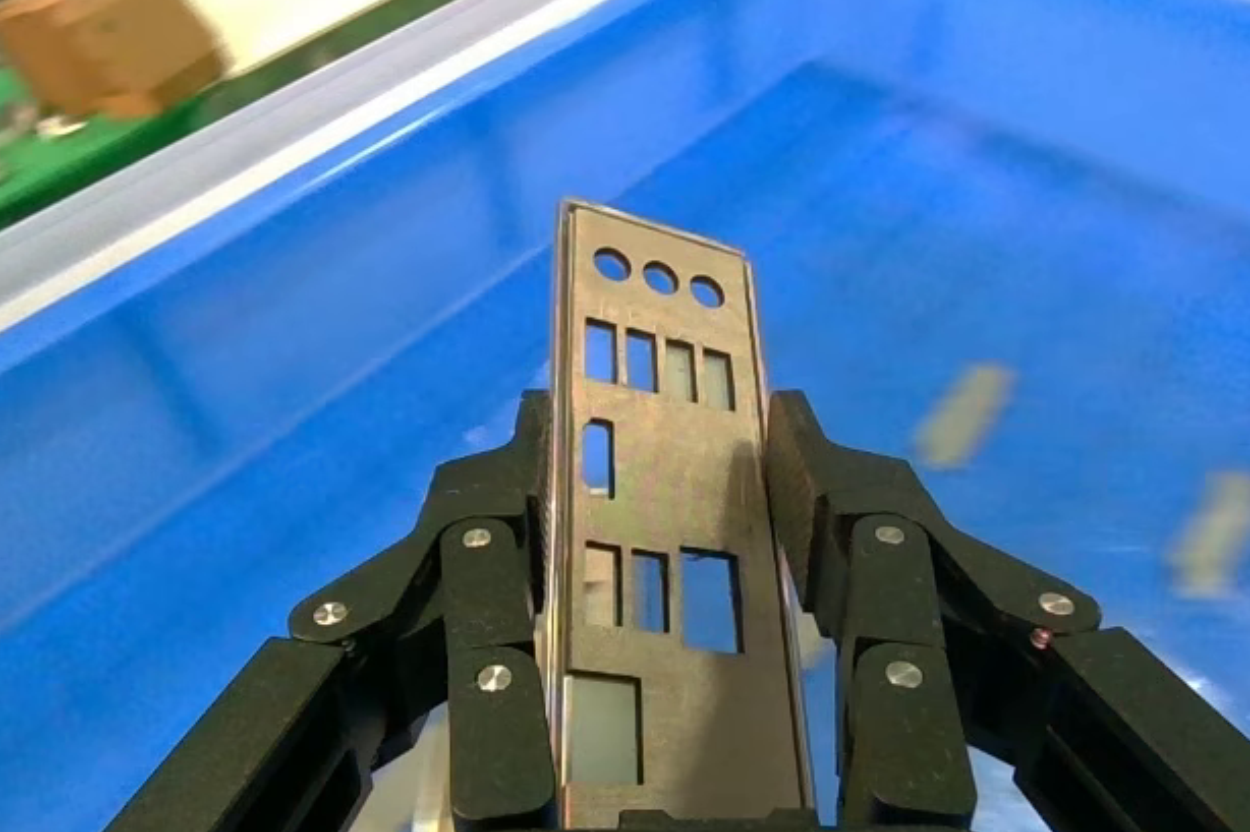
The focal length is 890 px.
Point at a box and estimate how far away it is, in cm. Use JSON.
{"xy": [108, 45], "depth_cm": 145.0}
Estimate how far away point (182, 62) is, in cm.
154.6
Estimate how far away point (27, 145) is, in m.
1.525
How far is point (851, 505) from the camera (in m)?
0.125
